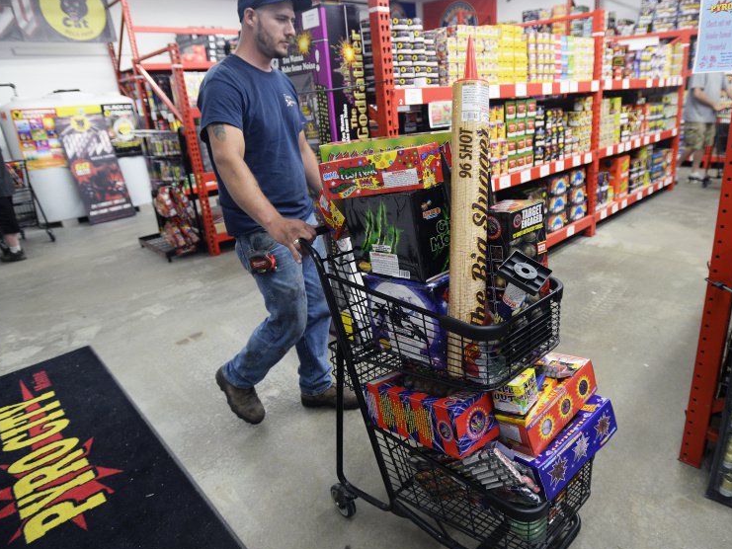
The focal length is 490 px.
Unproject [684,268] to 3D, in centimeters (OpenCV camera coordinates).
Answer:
(259, -5, 371)

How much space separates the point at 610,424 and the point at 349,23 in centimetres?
260

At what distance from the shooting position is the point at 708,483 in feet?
5.61

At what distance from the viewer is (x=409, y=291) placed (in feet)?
4.17

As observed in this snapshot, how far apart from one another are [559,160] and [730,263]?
2.71m

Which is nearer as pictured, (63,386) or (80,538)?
(80,538)

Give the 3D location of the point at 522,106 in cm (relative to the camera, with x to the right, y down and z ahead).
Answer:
(122, -131, 365)

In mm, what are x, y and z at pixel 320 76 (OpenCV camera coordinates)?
(-275, -1248, 3067)

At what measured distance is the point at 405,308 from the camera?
1243 millimetres

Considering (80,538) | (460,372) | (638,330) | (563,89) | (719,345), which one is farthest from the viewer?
(563,89)

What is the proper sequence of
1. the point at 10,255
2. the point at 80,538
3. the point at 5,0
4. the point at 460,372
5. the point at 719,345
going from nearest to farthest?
the point at 460,372 < the point at 719,345 < the point at 80,538 < the point at 10,255 < the point at 5,0

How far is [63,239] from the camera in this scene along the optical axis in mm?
7206

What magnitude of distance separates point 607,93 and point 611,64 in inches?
47.6

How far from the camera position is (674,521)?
162 centimetres

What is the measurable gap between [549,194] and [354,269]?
3.11m

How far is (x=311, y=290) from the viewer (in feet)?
7.84

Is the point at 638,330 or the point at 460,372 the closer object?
the point at 460,372

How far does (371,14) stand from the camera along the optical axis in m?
2.68

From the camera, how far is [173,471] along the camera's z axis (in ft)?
7.49

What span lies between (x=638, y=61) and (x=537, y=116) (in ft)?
7.31

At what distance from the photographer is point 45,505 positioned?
2218 mm

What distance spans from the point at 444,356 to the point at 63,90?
9673 mm

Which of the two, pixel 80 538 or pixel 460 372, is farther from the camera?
pixel 80 538
